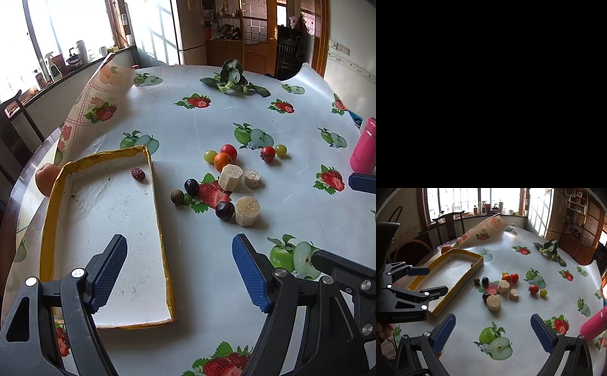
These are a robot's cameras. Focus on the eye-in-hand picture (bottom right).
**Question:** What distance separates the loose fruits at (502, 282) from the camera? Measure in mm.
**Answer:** About 285 millimetres.

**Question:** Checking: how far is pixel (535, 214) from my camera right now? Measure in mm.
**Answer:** It's roughly 1220 millimetres from the lens.

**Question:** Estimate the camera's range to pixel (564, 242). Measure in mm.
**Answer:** Roughly 1337 millimetres from the viewpoint.

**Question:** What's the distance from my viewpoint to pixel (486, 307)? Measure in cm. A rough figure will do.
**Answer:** Approximately 26 centimetres.

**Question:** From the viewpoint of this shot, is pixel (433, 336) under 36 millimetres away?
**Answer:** No

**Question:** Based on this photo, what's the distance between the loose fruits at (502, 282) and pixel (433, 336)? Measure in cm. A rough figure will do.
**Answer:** They're about 25 centimetres apart.

